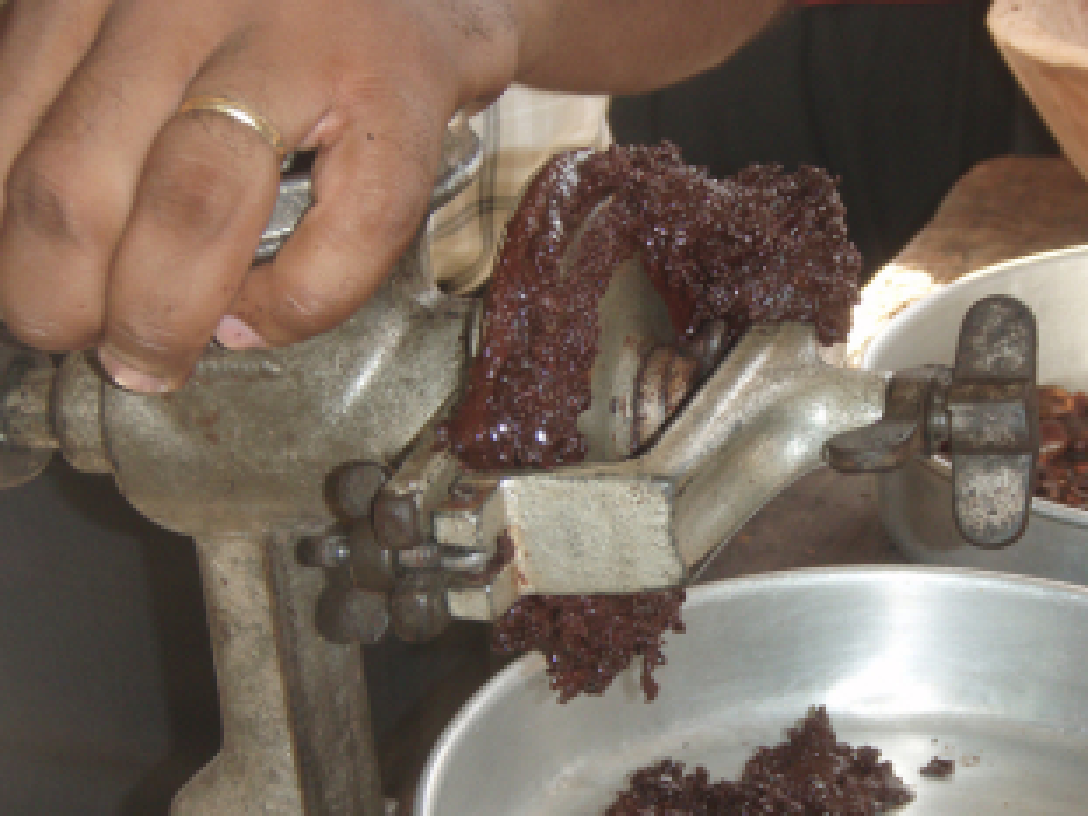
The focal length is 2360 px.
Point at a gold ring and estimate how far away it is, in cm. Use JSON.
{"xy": [239, 117], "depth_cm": 46.5}
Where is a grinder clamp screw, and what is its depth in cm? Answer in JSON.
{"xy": [967, 422], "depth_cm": 48.5}
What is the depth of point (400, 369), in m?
0.51
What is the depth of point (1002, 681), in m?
0.68
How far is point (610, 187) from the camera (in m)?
0.51
